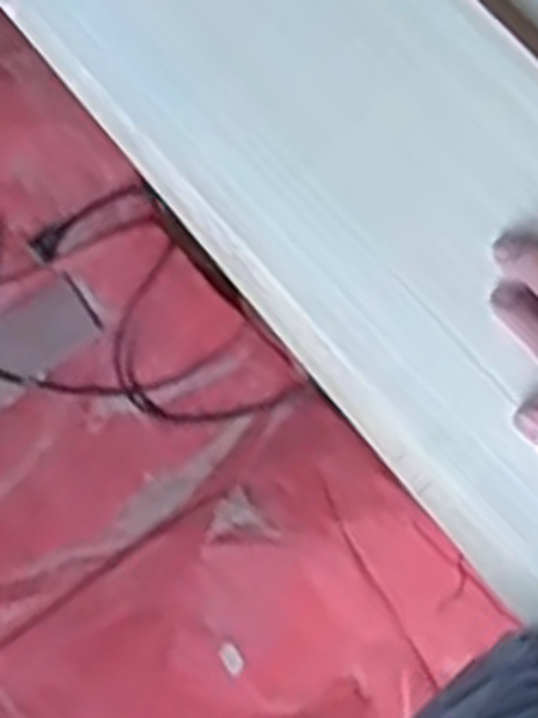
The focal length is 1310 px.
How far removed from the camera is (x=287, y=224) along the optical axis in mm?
677

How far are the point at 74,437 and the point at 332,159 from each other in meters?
0.860

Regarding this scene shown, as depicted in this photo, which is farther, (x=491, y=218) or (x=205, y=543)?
(x=205, y=543)

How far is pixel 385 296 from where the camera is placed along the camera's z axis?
67.0 cm

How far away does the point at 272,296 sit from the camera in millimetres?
686

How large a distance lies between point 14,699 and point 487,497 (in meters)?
0.927

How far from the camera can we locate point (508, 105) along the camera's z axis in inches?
26.31

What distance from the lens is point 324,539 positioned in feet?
4.676

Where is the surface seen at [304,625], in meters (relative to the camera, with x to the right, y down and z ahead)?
(0.038, 0.279, 1.435)

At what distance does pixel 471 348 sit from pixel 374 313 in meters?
0.052

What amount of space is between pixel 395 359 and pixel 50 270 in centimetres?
90.0

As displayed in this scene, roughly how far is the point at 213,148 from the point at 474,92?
0.460ft

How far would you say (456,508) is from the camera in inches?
26.15

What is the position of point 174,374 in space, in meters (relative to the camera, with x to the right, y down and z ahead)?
(-0.105, 0.016, 1.481)

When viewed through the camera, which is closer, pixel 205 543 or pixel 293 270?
pixel 293 270

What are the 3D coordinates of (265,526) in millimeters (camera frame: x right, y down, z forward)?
(-3, 175, 1426)

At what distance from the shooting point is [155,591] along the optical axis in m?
1.443

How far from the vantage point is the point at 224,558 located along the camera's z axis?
4.698 feet

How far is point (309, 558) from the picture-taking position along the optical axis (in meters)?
1.426

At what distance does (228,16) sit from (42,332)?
2.794 feet
